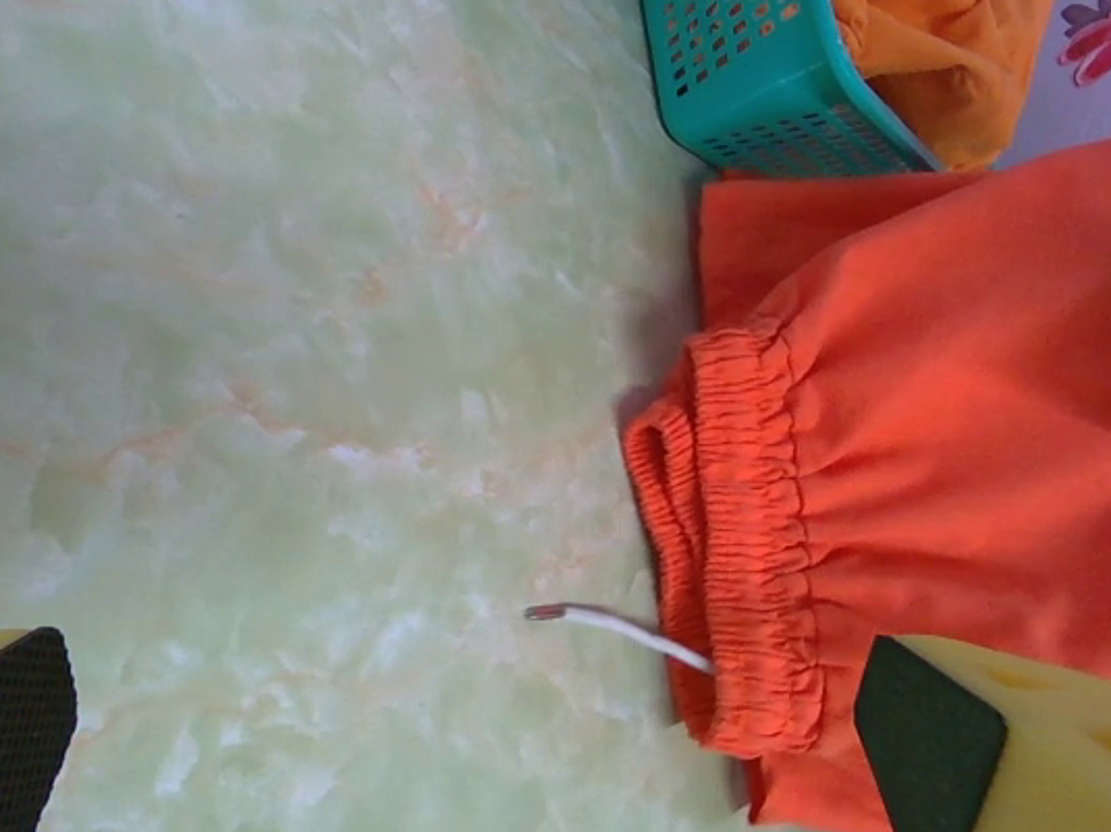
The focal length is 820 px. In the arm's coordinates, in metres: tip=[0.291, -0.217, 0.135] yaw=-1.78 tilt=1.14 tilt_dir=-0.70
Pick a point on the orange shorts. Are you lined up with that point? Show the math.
Orange shorts: pixel (920, 496)
Where the gripper would land if lowered straight down: (64, 665)
Offset right in the image ≈ 0.279 m
Offset up in the image ≈ 0.076 m
Image right, in the arm's axes = (cos(yaw), sin(yaw)) = (cos(-1.78), sin(-1.78)) = (-0.208, -0.978)
Image up, in the arm's axes = (-sin(yaw), cos(yaw)) = (0.978, -0.208)
Move = offset right × image right + offset up × image up = 0.279 × (-0.208, -0.978) + 0.076 × (0.978, -0.208) = (0.016, -0.289) m
New position = tip + move = (0.291, -0.217) + (0.016, -0.289) = (0.307, -0.506) m
Length of the move = √(0.016² + (-0.289)²) = 0.289 m
Lined up (within 0.02 m)? 0.289 ≥ 0.02, so no
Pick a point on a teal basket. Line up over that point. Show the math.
Teal basket: pixel (734, 17)
Where the gripper would land if lowered straight down: (64, 665)
Offset right in the image ≈ 0.237 m
Offset up in the image ≈ 0.318 m
Image right, in the arm's axes = (cos(yaw), sin(yaw)) = (cos(-1.78), sin(-1.78)) = (-0.208, -0.978)
Image up, in the arm's axes = (-sin(yaw), cos(yaw)) = (0.978, -0.208)
Move = offset right × image right + offset up × image up = 0.237 × (-0.208, -0.978) + 0.318 × (0.978, -0.208) = (0.262, -0.298) m
New position = tip + move = (0.291, -0.217) + (0.262, -0.298) = (0.553, -0.515) m
Length of the move = √(0.262² + (-0.298)²) = 0.397 m
Lined up before the move (within 0.02 m)? 0.397 ≥ 0.02, so no
